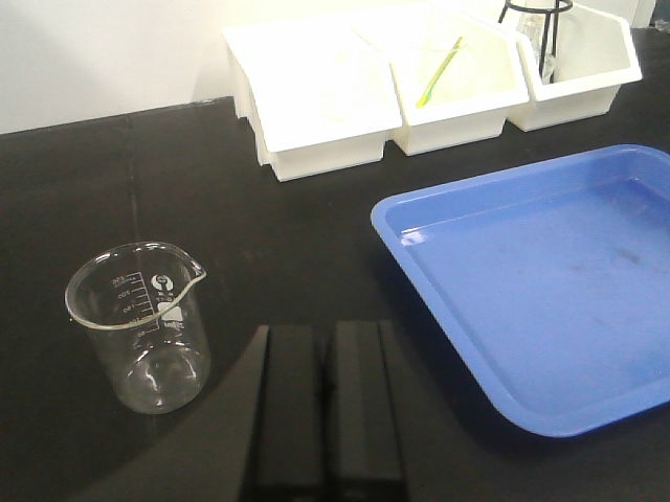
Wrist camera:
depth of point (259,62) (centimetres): 70.3
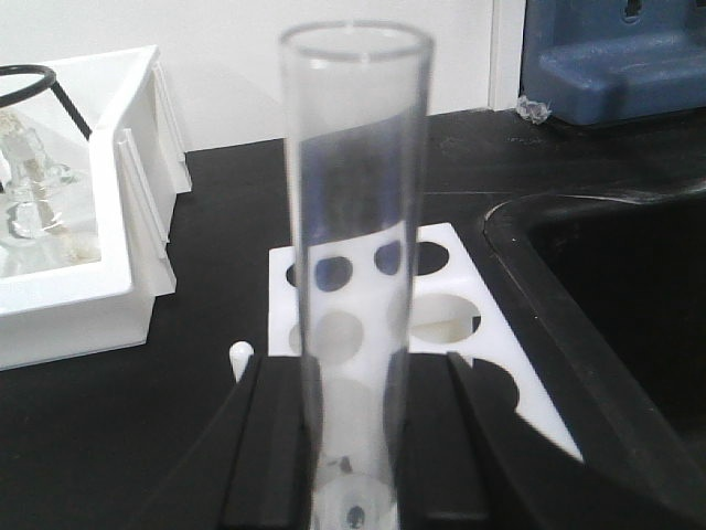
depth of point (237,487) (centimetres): 7.3
